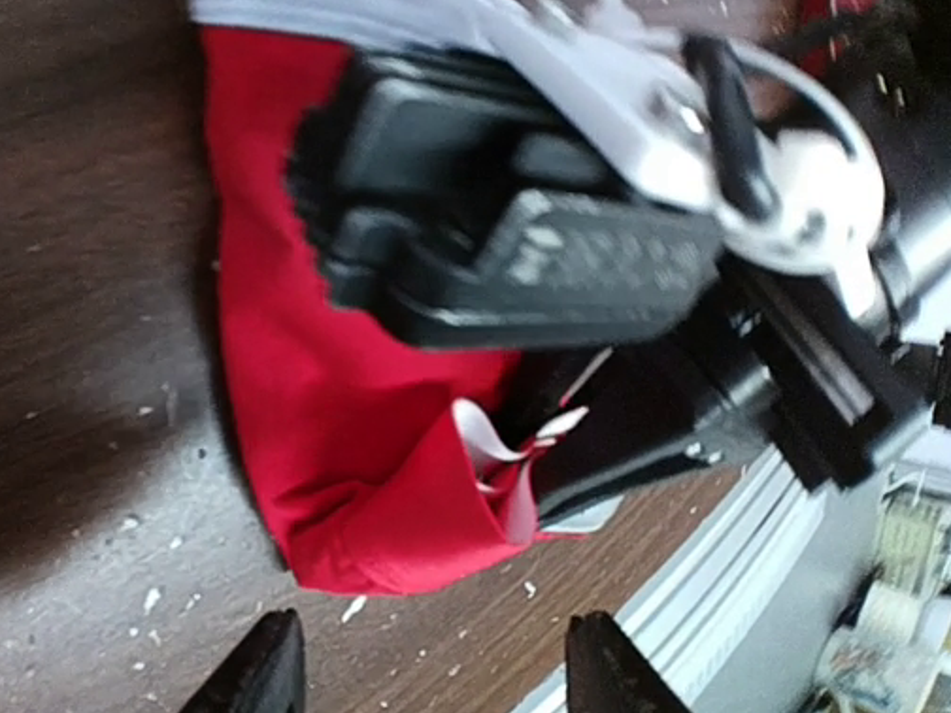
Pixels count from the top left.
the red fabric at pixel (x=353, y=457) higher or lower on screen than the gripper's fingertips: higher
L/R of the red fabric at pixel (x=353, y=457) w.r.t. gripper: left
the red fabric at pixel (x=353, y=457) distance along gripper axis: 5 cm
